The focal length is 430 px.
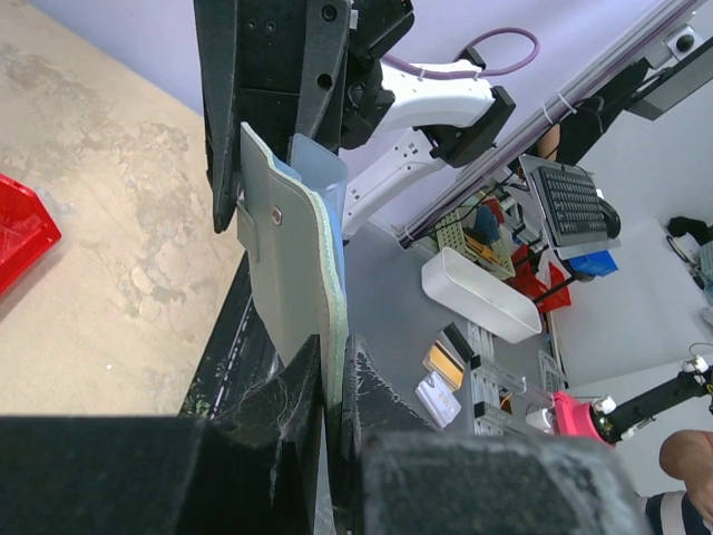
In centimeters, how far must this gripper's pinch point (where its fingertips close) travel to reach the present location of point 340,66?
14.8

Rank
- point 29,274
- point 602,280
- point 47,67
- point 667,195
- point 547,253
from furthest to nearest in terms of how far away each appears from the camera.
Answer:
point 547,253 → point 602,280 → point 667,195 → point 47,67 → point 29,274

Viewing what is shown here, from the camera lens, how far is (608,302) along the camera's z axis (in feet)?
9.63

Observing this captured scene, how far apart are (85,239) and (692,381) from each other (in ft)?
3.62

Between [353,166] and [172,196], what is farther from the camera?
[353,166]

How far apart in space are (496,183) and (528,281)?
2300 millimetres

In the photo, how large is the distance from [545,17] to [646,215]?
8.988 ft

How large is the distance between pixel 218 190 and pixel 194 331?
459mm

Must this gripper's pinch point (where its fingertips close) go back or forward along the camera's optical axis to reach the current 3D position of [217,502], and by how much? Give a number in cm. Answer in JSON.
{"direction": "back", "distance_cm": 11.1}

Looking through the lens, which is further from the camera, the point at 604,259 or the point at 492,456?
the point at 604,259

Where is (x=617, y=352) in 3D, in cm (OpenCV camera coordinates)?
(161.9, 51.4, 271.9)

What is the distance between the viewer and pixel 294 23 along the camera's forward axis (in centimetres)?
22.2

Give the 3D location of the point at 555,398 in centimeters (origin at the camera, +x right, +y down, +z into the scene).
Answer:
(47.3, 31.0, 105.3)

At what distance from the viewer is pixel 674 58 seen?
2.289 feet

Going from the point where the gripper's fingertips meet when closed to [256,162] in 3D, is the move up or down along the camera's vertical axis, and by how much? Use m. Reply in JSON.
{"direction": "up", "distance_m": 0.070}

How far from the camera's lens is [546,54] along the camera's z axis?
2.485 feet

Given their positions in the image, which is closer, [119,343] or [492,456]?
[492,456]

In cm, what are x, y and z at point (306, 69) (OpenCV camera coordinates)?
(-2.8, -10.1, 21.5)

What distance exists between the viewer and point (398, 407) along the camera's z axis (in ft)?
0.28

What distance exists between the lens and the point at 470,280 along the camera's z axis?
102.3 centimetres

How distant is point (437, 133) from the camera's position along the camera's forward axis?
0.55 meters

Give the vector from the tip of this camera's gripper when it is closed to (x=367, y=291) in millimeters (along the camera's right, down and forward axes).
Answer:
(18, 15, 723)

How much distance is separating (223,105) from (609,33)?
0.78 meters

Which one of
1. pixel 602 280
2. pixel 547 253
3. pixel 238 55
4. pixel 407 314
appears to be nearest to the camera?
pixel 238 55

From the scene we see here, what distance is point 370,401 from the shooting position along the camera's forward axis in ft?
0.28

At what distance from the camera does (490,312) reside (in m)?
1.01

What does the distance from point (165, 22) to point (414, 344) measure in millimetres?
757
